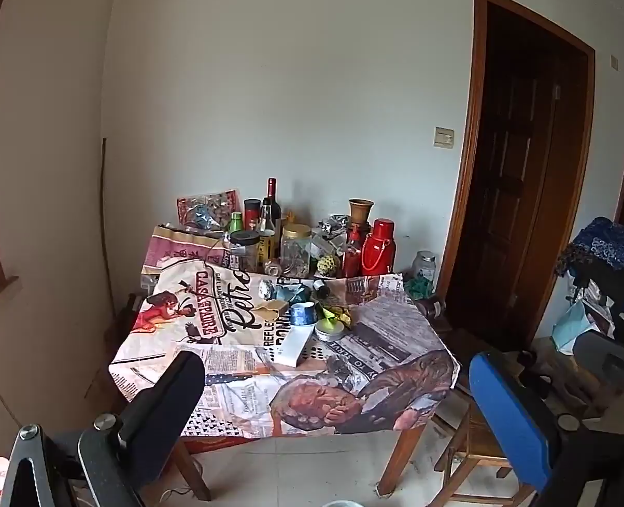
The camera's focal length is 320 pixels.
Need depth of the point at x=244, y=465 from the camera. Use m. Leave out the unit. 1.057
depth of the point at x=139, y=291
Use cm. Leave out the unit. 132.5
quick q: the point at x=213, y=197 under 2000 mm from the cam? yes
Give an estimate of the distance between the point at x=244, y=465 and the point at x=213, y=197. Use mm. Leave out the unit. 1082
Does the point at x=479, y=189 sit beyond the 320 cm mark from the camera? no
